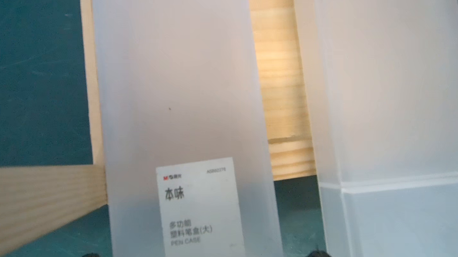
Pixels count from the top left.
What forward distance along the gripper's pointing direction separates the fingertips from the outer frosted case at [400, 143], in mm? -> 26 mm
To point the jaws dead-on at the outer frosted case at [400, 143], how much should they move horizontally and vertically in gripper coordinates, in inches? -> 3.7 in to the right, 1.4 in up
